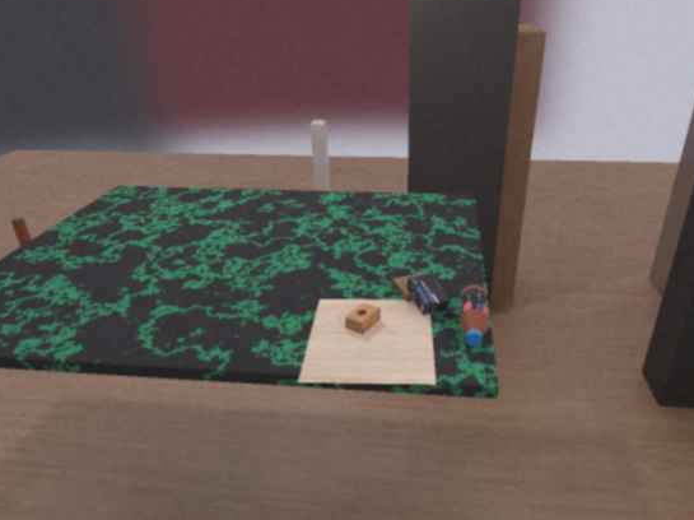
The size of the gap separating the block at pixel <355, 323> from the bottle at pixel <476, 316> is 16.9 centimetres.
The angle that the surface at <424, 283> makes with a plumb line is 75 degrees.
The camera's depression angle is 27 degrees.
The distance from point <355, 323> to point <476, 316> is 24.7 centimetres.
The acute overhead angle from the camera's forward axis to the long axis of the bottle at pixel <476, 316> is 13 degrees.
